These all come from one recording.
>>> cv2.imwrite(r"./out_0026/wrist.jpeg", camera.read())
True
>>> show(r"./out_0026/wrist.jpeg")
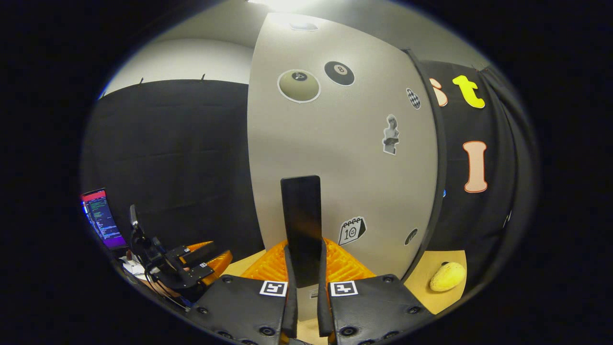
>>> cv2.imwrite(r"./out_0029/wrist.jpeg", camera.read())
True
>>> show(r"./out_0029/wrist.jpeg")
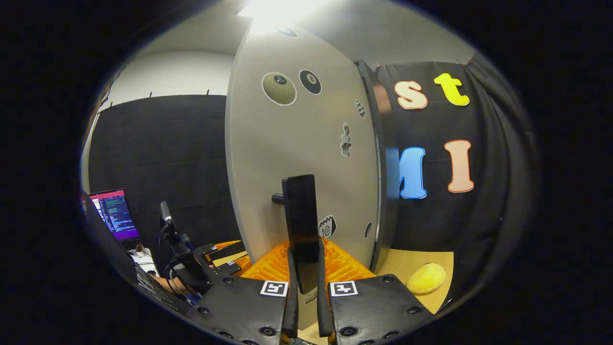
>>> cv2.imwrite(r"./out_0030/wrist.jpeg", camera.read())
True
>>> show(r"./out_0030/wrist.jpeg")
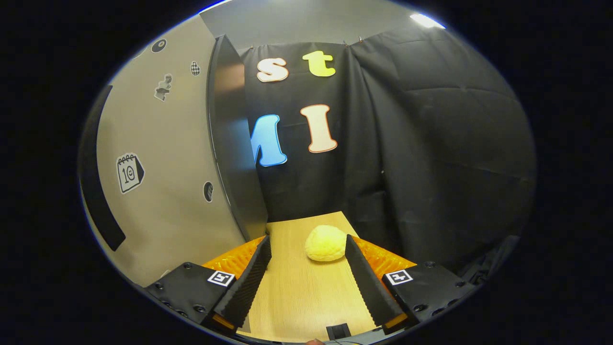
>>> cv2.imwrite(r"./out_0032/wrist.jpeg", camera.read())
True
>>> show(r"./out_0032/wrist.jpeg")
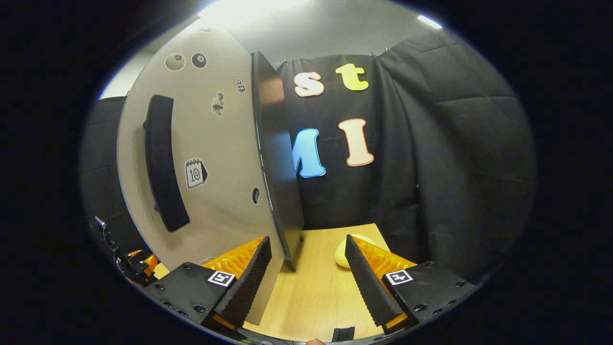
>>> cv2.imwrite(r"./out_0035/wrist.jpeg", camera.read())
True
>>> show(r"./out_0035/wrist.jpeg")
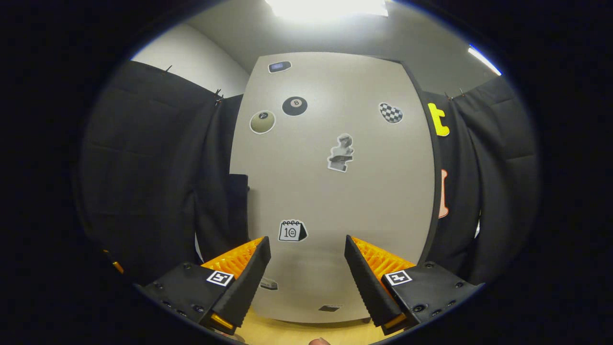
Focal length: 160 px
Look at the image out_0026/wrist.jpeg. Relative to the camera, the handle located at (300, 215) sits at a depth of 11.8 cm.
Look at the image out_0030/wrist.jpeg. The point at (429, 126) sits 49.1 cm from the camera.
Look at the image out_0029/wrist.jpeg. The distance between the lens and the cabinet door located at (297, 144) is 14.8 cm.
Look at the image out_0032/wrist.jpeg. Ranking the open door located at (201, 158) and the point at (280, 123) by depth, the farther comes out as the point at (280, 123).
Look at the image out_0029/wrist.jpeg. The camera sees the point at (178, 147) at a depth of 54.8 cm.
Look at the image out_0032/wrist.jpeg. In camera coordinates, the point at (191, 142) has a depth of 15.8 cm.
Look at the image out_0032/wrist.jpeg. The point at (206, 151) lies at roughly 18.9 cm from the camera.
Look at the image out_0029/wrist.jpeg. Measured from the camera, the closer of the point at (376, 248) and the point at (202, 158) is the point at (376, 248).
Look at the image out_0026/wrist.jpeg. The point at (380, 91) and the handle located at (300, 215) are 20.6 cm apart.
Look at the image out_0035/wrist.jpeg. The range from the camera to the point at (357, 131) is 19.4 cm.
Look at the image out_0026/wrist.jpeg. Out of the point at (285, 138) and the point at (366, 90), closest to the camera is the point at (285, 138).
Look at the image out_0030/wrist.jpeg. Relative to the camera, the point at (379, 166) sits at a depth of 81.4 cm.
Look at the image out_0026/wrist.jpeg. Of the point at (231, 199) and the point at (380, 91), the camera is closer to the point at (380, 91).
